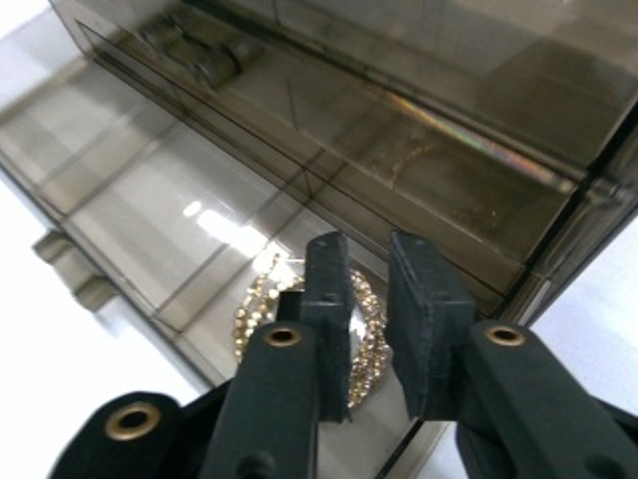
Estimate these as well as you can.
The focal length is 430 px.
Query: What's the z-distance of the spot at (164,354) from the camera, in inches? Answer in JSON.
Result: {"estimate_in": 5.4}
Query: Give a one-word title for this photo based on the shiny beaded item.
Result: Jewellery
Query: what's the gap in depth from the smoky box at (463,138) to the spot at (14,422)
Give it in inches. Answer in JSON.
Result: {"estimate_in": 1.9}
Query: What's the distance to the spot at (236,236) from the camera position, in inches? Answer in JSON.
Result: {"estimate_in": 6.0}
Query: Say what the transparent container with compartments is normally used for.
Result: Storing and sorting small items
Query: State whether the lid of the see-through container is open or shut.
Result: The lid is open.
